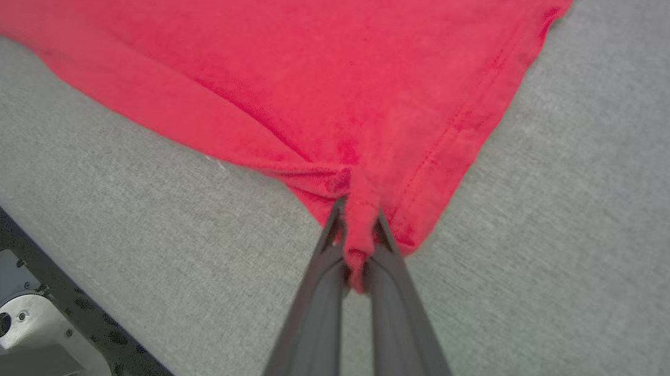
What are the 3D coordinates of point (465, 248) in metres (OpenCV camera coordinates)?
(0.057, 0.027, 0.132)

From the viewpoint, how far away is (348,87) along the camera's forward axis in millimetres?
150

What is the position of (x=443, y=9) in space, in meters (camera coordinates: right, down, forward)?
(0.056, -0.093, 0.155)

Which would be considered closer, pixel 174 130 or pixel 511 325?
pixel 511 325

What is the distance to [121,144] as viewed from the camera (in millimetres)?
159

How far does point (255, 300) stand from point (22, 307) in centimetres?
39.1

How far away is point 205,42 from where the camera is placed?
160 millimetres

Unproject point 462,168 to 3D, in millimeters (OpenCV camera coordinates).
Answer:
(58, -9, 136)

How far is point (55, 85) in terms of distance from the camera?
170 mm

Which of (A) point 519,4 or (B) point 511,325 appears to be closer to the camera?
(B) point 511,325

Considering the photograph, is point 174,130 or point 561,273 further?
point 174,130

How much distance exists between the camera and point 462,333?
126mm

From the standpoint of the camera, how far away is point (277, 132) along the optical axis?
0.146 m

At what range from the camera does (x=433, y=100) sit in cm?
14.2

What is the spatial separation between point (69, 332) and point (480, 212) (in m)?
0.438

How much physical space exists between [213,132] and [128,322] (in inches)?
3.92

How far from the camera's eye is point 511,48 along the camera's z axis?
5.76 inches

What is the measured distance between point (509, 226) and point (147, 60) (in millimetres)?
192

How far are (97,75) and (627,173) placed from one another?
0.267m

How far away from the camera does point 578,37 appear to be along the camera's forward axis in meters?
0.153

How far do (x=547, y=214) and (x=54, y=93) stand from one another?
0.854ft
